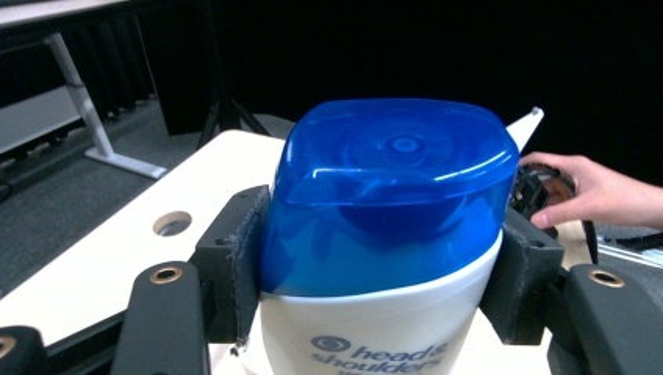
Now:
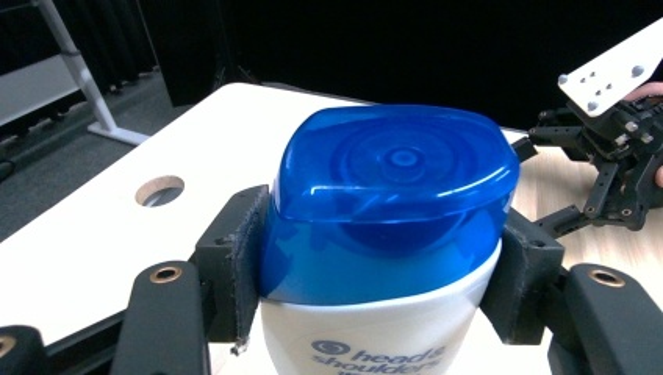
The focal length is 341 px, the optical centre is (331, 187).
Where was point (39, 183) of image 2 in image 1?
[37, 206]
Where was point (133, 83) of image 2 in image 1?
[130, 110]
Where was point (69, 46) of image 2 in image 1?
[75, 79]
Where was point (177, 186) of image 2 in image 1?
[185, 219]
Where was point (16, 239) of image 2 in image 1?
[60, 261]
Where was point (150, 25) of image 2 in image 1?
[152, 61]
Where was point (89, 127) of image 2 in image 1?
[87, 152]
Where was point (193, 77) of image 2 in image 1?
[189, 108]
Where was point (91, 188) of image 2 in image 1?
[115, 220]
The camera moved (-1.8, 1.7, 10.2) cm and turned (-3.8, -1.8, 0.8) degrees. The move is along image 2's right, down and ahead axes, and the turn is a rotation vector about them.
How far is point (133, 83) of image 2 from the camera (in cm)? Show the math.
Same point in image 1: (130, 110)
Lens distortion: small
Corrected for the turn = (130, 110) rotated by (3.8, 1.8, -0.8) degrees = (140, 90)
Shift in x = 140 - 133 = 7 px, too small to triangulate
Depth by eye ≈ 204.1 cm
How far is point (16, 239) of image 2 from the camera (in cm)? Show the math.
Same point in image 1: (60, 261)
Lens distortion: small
Corrected for the turn = (60, 261) rotated by (3.8, 1.8, -0.8) degrees = (81, 240)
Shift in x = 81 - 16 = 65 px
Pixels from centre = 81 - 331 = -250 px
Depth = (focal length * move right - pixels from centre * move ahead) / shift = (341 * (-1.8) - (-250) * 10.2) / 65 = (-613.8 - (-2550)) / 65 = 1936.2 / 65 = 29.8 cm
